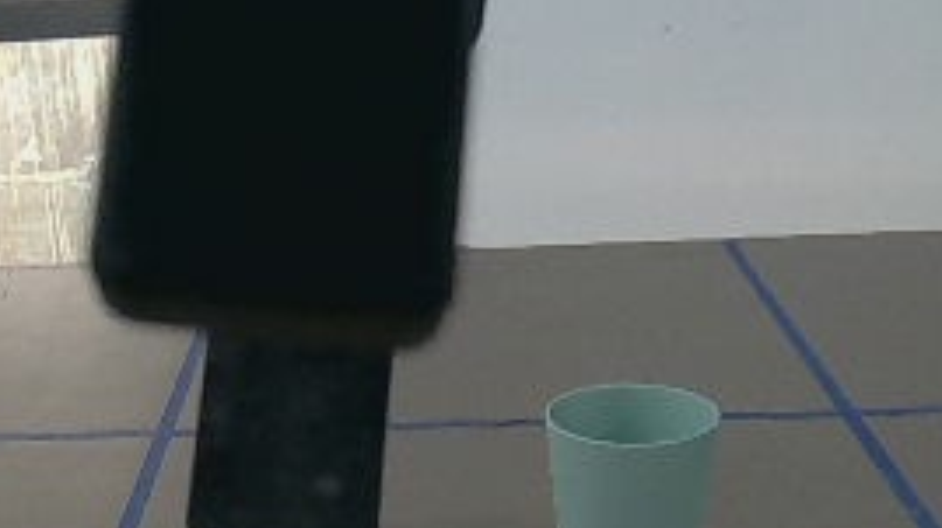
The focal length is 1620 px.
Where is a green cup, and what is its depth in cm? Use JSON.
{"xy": [632, 445], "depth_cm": 70.3}
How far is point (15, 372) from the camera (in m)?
1.082
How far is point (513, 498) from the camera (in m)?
0.857
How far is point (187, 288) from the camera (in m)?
0.147
